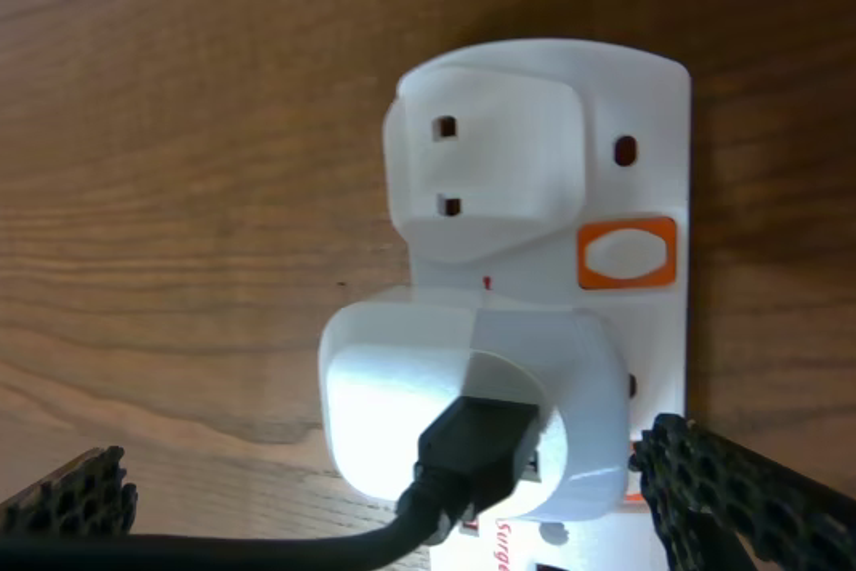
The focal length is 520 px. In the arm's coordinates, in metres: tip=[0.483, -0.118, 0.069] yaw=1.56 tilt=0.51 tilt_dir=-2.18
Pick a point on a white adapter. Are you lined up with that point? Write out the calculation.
White adapter: at (536, 125)
Where the gripper would land: (403, 432)
Offset right in the picture ~ 0.021 m
Offset up in the picture ~ 0.067 m
Picture right, in the arm's axes = (cos(yaw), sin(yaw)) = (cos(1.56), sin(1.56)) = (0.011, 1.000)
Picture up, in the arm's axes = (-sin(yaw), cos(yaw)) = (-1.000, 0.011)
Move = offset right * picture right + offset up * picture up = 0.021 * (0.011, 1.000) + 0.067 * (-1.000, 0.011) = (-0.067, 0.022) m
New position = tip + move = (0.483, -0.118) + (-0.067, 0.022) = (0.416, -0.096) m
Length of the move = sqrt((-0.067)**2 + 0.022**2) = 0.071 m
Lined up (within 0.02 m)? 0.071 >= 0.02, so no
